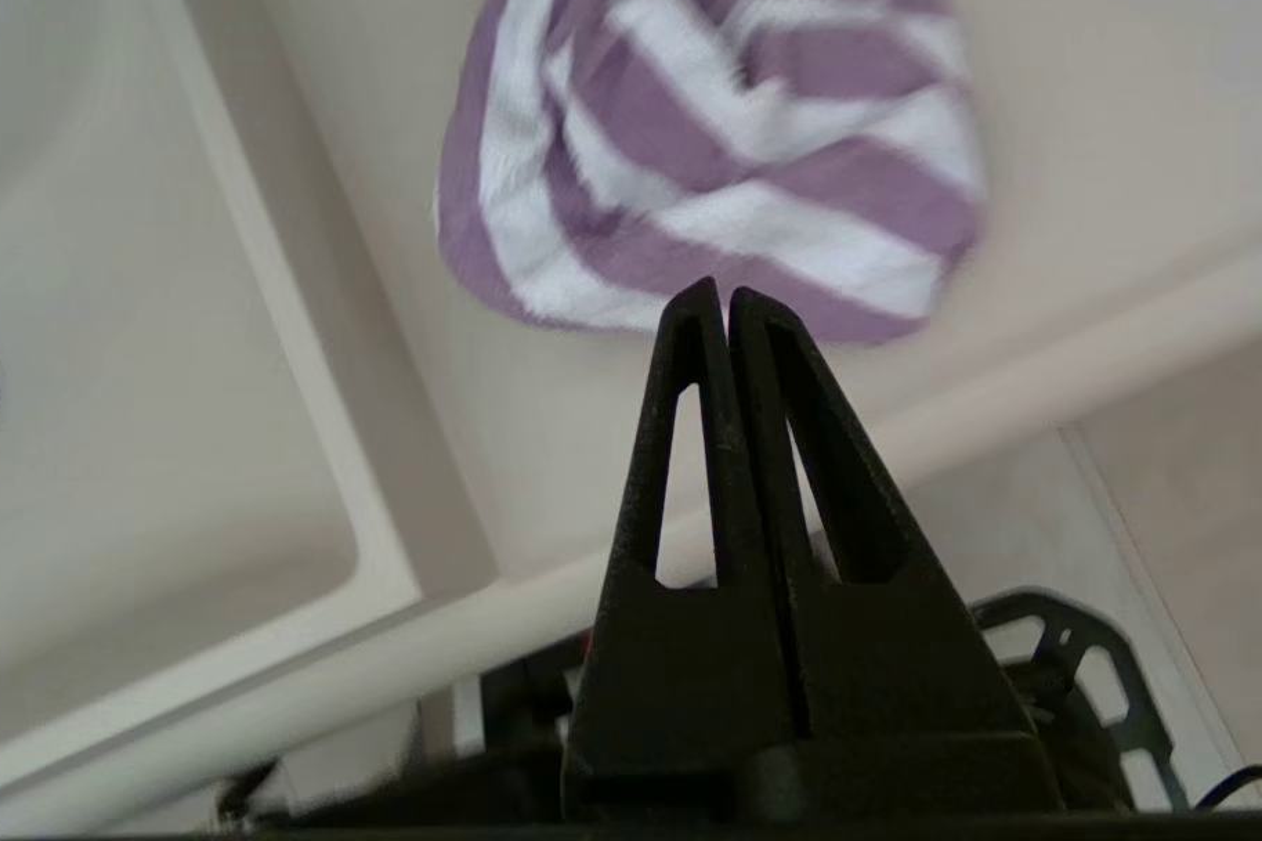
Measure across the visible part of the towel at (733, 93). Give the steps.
True size ≈ 17.0 cm
Endpoints: (461, 80), (968, 105)
Size in pixels = sqrt((968 - 461)^2 + (105 - 80)^2) = 508 px
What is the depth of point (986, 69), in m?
0.318
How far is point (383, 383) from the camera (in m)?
0.344
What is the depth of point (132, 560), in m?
0.457
